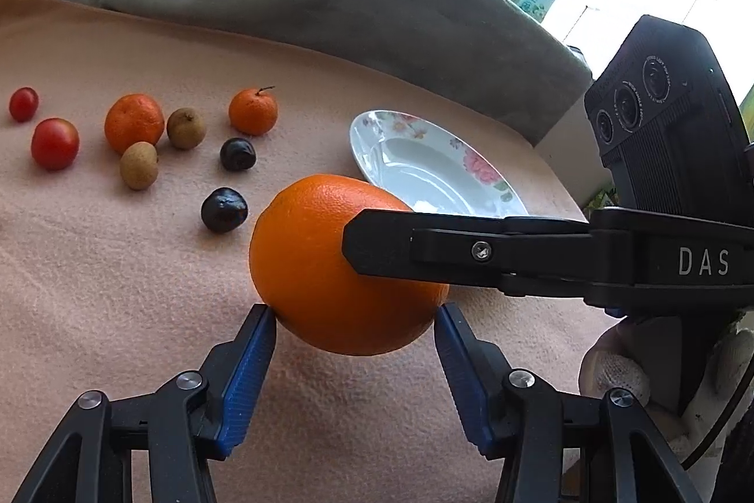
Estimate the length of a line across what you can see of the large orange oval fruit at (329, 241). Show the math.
Physical size ≈ 6.7 cm
Opposite edges: (299, 180), (384, 352)
Size in the image = √((384 − 299)² + (352 − 180)²) = 192 px
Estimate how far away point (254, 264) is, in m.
0.120
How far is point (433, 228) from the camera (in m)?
0.091
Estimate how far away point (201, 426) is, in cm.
6.3
